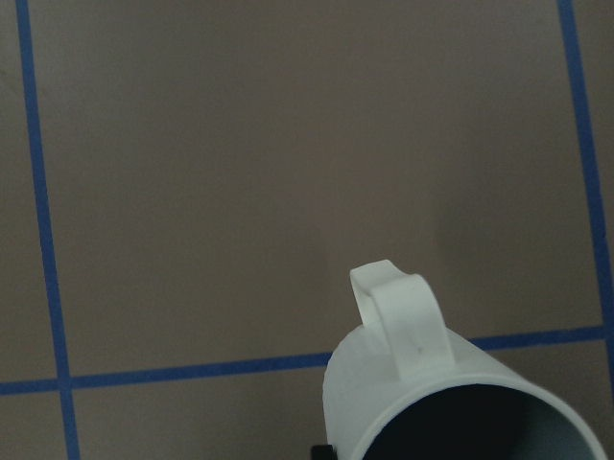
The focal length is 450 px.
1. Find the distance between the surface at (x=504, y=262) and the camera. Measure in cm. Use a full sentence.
From the lens, the surface at (x=504, y=262) is about 31.5 cm away.
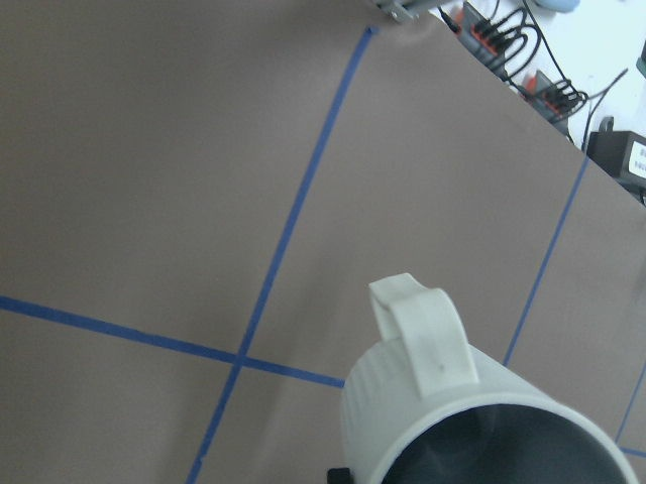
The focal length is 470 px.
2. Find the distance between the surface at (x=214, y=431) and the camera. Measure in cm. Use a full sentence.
From the lens, the surface at (x=214, y=431) is about 46.2 cm away.
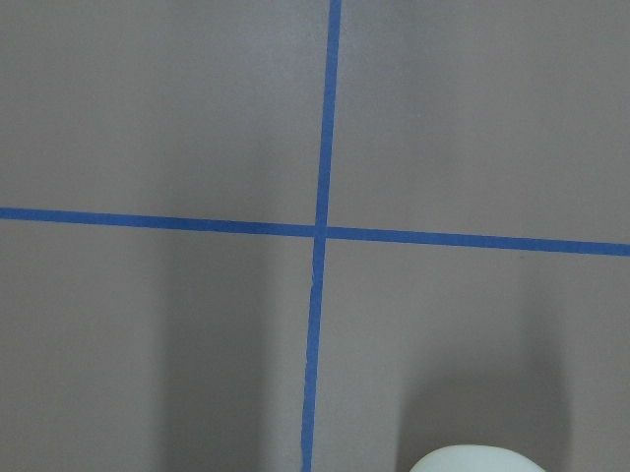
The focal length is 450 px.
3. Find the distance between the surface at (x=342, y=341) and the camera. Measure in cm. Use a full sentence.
From the lens, the surface at (x=342, y=341) is about 38.3 cm away.
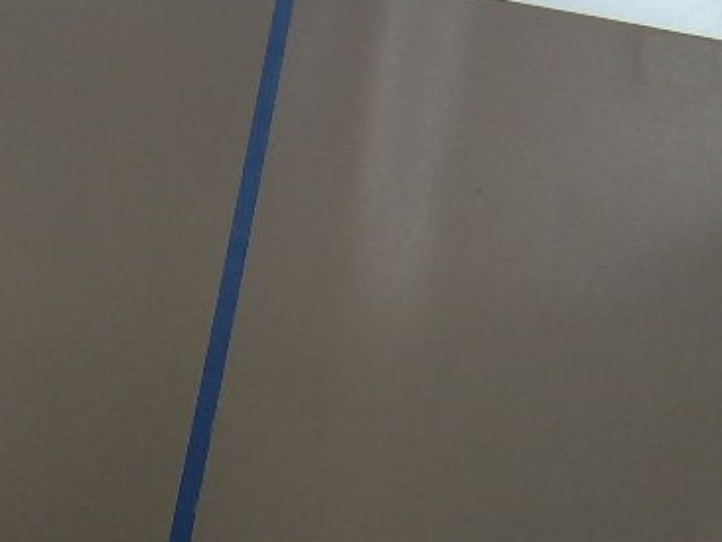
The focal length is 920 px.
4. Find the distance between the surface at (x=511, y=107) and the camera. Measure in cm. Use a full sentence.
From the lens, the surface at (x=511, y=107) is about 50.6 cm away.
